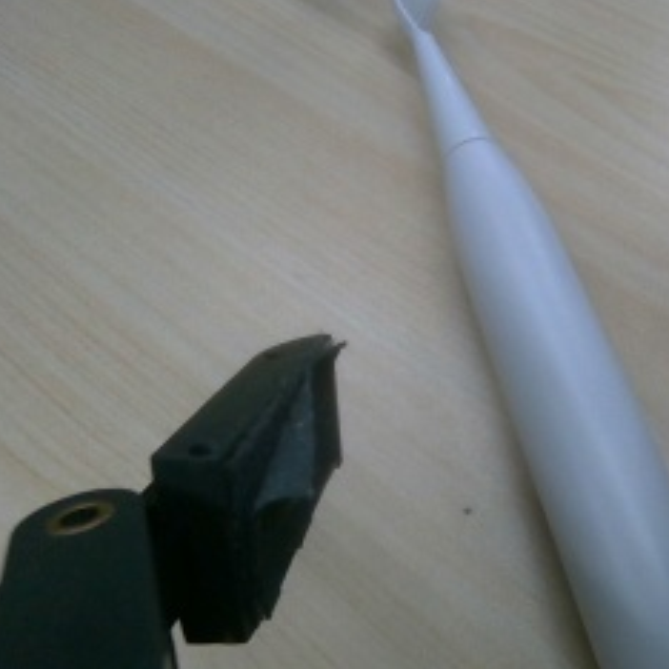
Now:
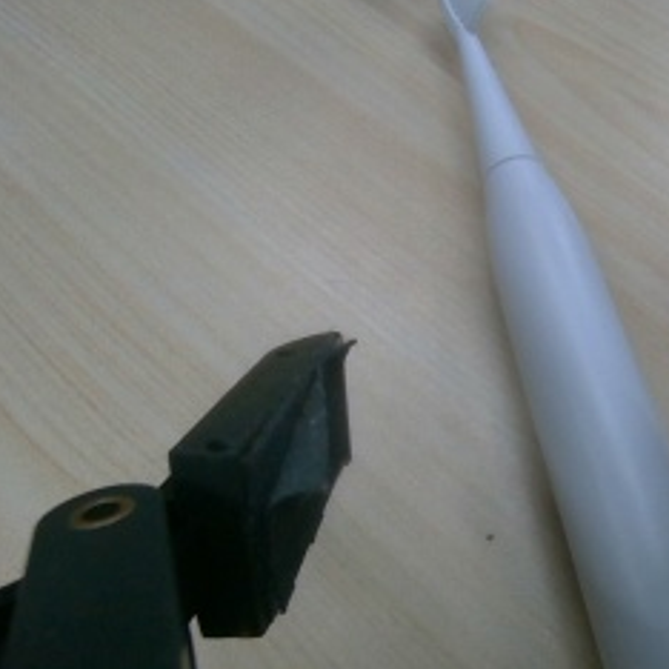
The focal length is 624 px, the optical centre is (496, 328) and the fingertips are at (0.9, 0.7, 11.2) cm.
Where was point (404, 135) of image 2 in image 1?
[365, 133]
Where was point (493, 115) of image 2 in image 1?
[446, 102]
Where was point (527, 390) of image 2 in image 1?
[495, 362]
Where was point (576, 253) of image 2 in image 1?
[534, 225]
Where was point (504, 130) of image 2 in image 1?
[458, 114]
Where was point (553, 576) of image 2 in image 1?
[533, 546]
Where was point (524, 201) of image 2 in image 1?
[482, 182]
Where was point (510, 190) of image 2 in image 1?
[467, 172]
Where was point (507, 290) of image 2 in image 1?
[470, 270]
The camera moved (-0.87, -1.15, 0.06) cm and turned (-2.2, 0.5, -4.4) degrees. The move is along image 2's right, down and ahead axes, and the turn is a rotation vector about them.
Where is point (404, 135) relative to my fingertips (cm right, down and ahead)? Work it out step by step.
Match in image 1: (365, 133)
Lens distortion: small
Corrected for the turn = (365, 133) rotated by (2.2, -0.5, 4.4) degrees = (374, 96)
Disparity in y = 96 - 135 = -39 px
Pixels from centre = 96 - 328 = -232 px
Depth = (focal length * move down - pixels from centre * move ahead) / disparity = (624 * (-1.15) - (-232) * 0.06) / (-39) = (-717.6 - (-13.92)) / (-39) = -703.68 / (-39) = 18.0 cm
Right of the camera = (x - centre x) * depth / focal length = (404 - 496) * 18.0 / 624 = -2.7 cm
Down from the camera = (y - centre y) * depth / focal length = (135 - 328) * 18.0 / 624 = -5.6 cm
From the fingertips = (right, down, depth) - fingertips = (-2.7, -5.6, 18.0) - (0.9, 0.7, 11.2) = (-3.6, -6.3, 6.8) cm
Is that point where the fingertips would close? no
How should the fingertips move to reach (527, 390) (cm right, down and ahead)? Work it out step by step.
Match in image 1: (495, 362)
Lens distortion: small
Corrected for the turn = (495, 362) rotated by (2.2, -0.5, 4.4) degrees = (488, 338)
Disparity in y = 338 - 390 = -52 px
Pixels from centre = 338 - 328 = 10 px
Depth = (focal length * move down - pixels from centre * move ahead) / disparity = (624 * (-1.15) - 10 * 0.06) / (-52) = (-717.6 - 0.6) / (-52) = -718.2 / (-52) = 13.8 cm
Right of the camera = (x - centre x) * depth / focal length = (527 - 496) * 13.8 / 624 = 0.7 cm
Down from the camera = (y - centre y) * depth / focal length = (390 - 328) * 13.8 / 624 = 1.4 cm
From the fingertips = (right, down, depth) - fingertips = (0.7, 1.4, 13.8) - (0.9, 0.7, 11.2) = (-0.2, 0.7, 2.6) cm
Is that point where the fingertips would close? no
